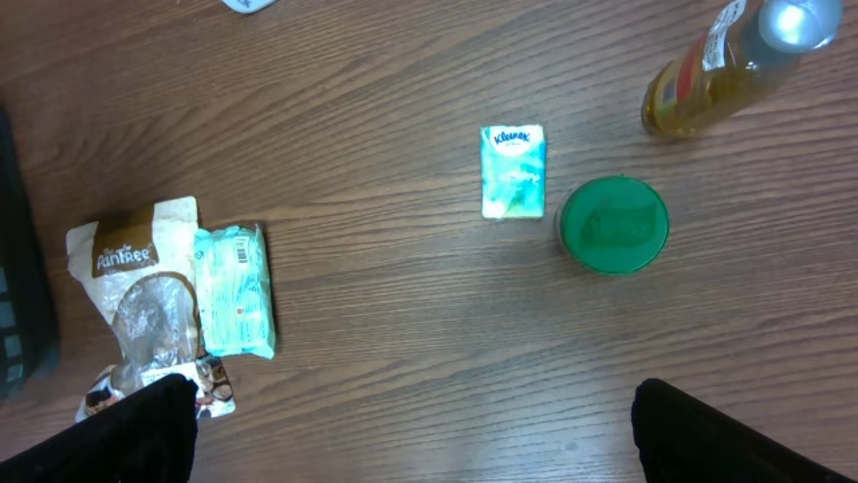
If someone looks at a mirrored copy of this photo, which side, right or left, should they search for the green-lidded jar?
left
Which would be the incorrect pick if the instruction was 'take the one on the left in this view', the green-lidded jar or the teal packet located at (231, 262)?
the green-lidded jar
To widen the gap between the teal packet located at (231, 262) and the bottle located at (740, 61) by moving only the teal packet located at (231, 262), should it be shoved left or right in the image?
left
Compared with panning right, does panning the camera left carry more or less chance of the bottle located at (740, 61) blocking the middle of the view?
less
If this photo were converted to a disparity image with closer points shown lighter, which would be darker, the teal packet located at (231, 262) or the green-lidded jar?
the teal packet
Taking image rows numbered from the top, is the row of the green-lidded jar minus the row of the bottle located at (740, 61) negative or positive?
positive
